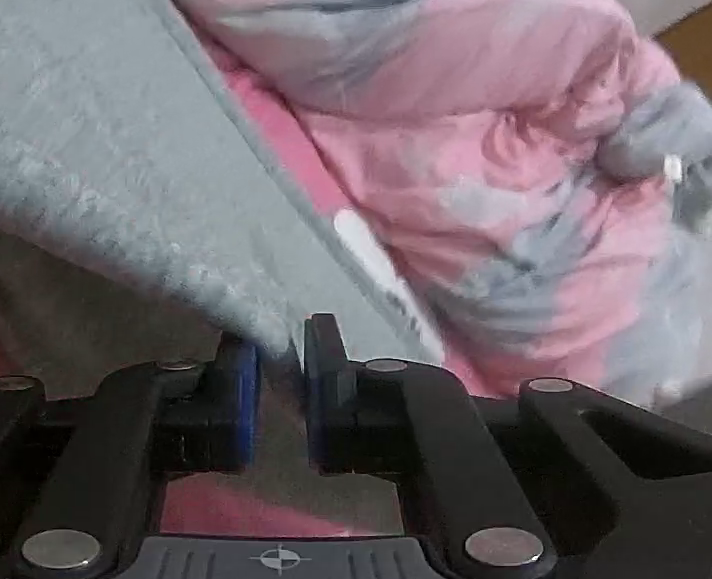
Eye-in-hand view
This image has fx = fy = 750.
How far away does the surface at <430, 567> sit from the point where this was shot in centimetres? about 6.8 centimetres
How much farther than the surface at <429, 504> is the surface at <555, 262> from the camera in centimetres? about 70.1 centimetres
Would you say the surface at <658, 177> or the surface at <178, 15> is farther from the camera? the surface at <658, 177>
